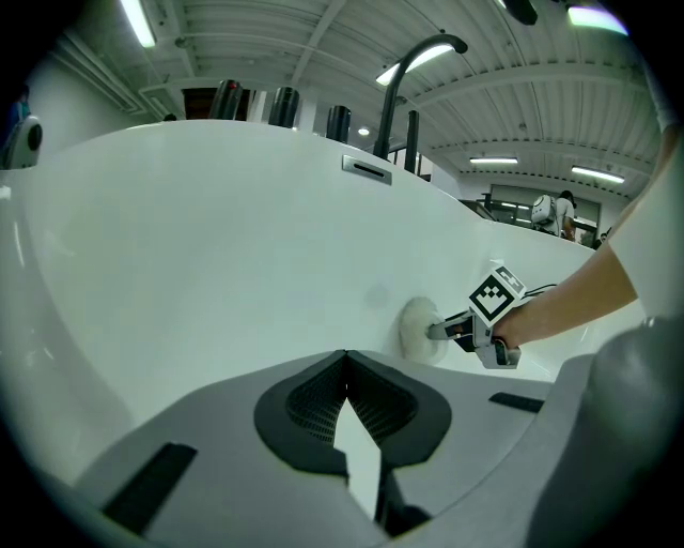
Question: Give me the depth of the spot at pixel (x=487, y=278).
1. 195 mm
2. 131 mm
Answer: 1.

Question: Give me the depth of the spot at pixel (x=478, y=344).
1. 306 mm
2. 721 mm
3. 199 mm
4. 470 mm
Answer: 3.

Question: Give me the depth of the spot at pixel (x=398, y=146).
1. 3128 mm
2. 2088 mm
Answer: 1.

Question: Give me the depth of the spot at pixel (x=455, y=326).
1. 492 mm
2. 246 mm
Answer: 2.

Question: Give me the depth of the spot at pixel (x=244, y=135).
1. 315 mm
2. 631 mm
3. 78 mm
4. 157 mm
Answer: 4.

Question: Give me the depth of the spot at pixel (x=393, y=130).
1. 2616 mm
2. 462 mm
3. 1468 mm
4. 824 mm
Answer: 1.

